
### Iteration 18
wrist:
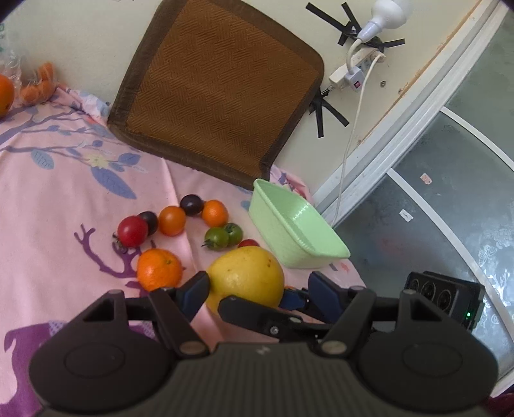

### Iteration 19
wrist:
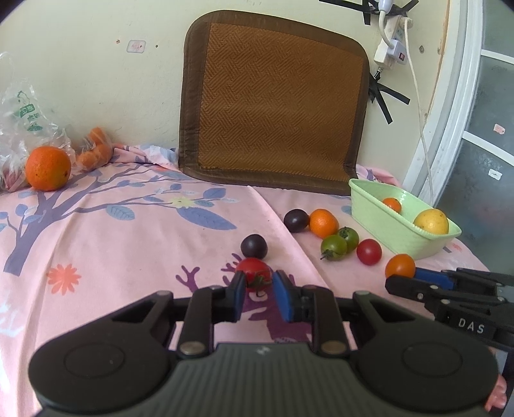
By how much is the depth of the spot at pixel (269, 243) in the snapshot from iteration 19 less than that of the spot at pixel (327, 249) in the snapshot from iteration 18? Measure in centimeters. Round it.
20cm
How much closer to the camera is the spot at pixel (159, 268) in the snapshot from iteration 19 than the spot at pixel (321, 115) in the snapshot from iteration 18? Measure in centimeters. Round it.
38cm
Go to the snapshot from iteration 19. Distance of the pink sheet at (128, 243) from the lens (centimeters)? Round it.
roughly 19cm
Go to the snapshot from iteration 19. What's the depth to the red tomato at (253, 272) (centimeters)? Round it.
roughly 16cm
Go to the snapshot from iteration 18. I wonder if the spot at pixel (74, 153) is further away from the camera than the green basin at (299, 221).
nope
